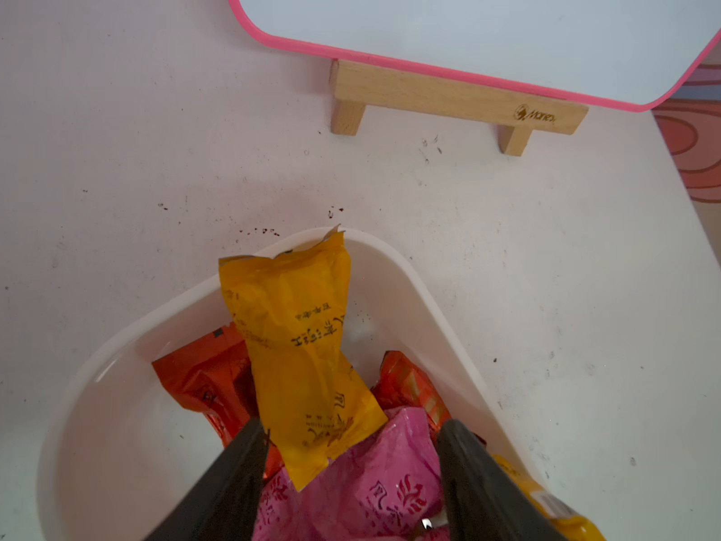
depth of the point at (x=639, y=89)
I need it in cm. 24.8 cm
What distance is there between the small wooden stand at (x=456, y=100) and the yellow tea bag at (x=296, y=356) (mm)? 182 mm
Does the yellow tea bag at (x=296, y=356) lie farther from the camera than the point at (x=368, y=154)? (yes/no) no
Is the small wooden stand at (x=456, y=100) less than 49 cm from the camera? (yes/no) yes
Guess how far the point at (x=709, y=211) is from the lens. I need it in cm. 39.0 cm
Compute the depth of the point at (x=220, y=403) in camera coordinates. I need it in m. 0.144 m
